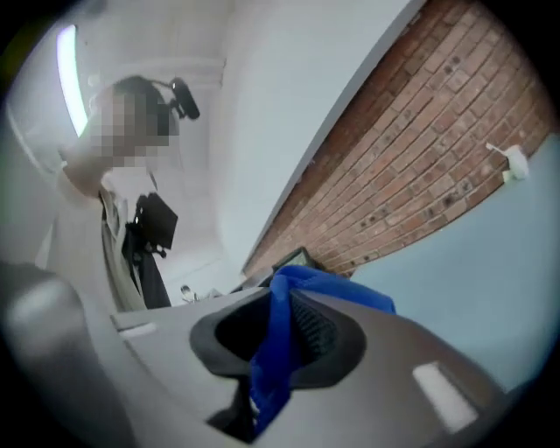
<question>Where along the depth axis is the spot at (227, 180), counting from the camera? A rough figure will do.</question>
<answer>About 61 inches.</answer>
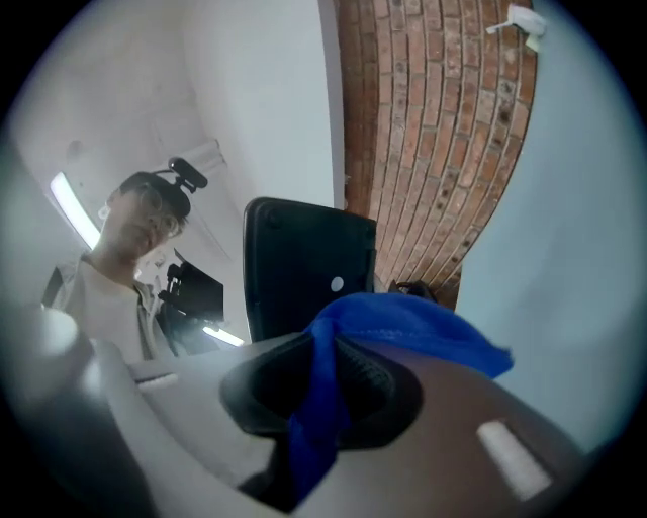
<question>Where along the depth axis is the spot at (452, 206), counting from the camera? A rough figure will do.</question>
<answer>About 19 inches.</answer>
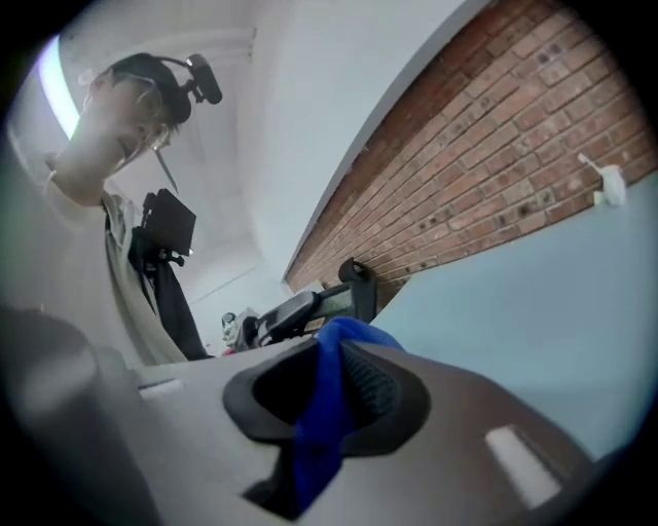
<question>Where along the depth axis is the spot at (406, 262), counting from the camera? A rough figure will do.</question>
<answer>About 32 inches.</answer>
